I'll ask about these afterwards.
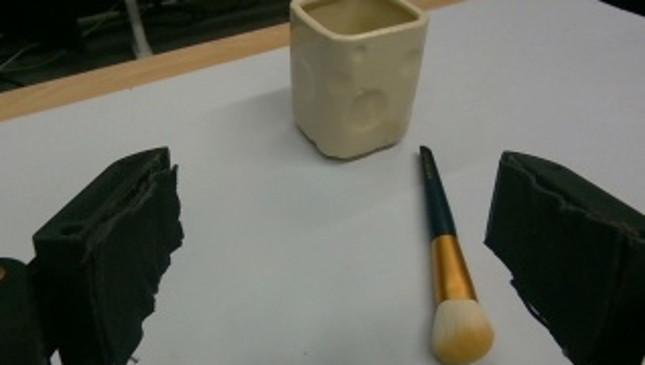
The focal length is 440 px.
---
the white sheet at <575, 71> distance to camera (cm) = 46
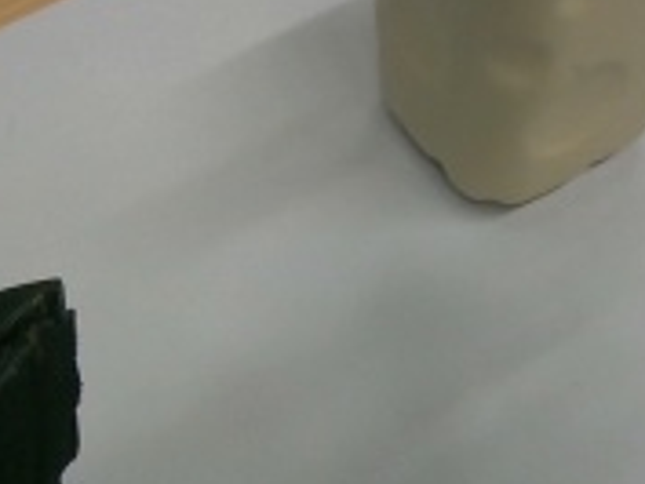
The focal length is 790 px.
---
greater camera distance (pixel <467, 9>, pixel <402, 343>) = pixel <402, 343>
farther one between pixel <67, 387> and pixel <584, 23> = pixel <584, 23>
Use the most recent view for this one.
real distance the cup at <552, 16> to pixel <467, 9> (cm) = 2
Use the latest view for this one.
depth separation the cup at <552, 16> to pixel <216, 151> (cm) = 10
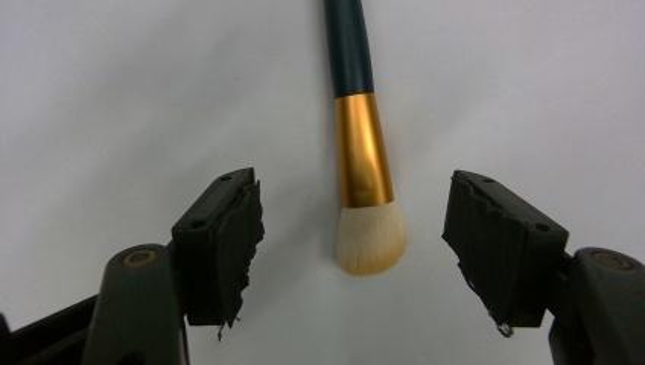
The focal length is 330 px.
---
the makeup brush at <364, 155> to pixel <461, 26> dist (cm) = 7
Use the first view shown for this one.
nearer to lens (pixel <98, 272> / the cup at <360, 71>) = pixel <98, 272>
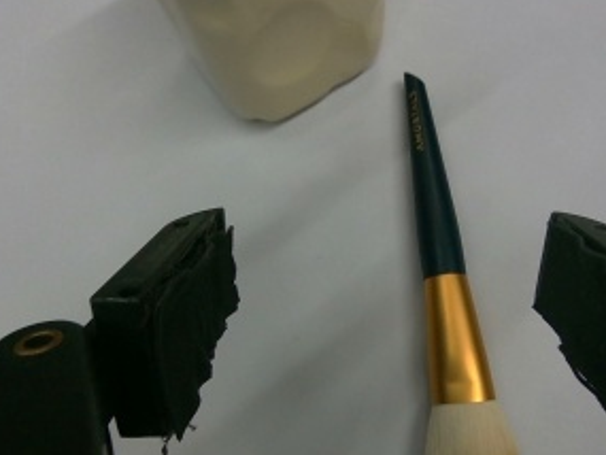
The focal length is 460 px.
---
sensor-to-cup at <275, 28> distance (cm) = 16
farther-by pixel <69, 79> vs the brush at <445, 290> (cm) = 8
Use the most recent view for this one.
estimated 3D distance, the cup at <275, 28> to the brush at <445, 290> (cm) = 11
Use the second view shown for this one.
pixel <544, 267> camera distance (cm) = 26
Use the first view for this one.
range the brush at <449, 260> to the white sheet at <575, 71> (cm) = 31
